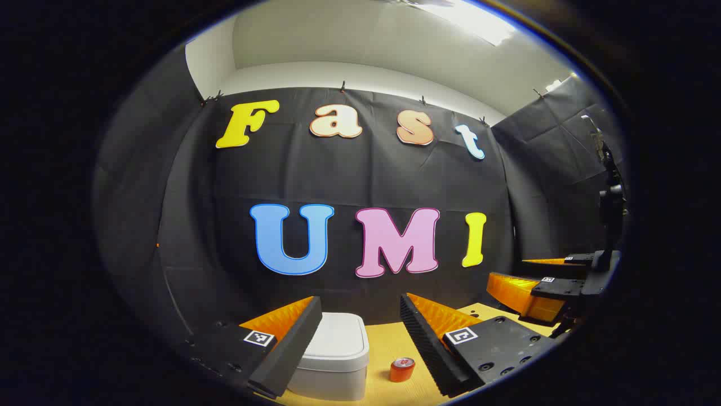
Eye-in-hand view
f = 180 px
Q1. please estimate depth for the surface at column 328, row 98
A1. About 0.730 metres.

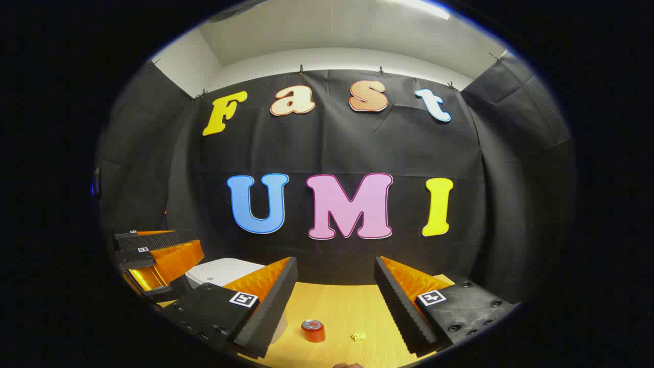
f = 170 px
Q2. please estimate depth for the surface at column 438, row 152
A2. About 0.629 metres.

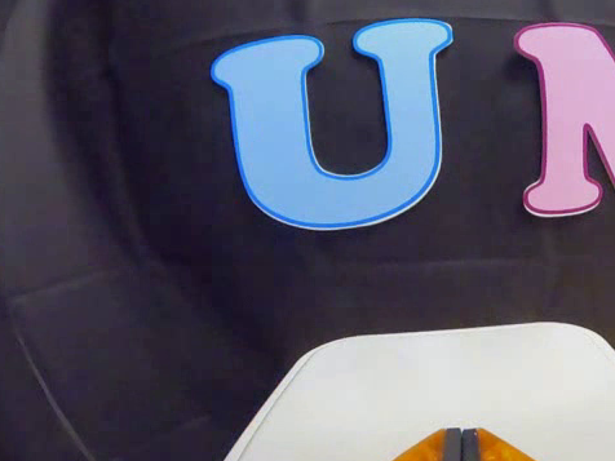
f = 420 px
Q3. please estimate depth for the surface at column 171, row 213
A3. About 0.669 metres.

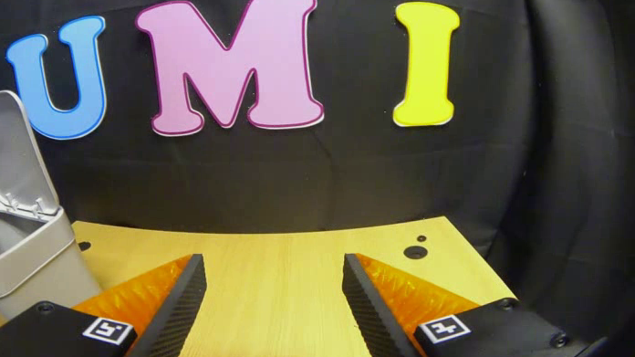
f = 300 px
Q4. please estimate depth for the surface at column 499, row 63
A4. About 0.572 metres.

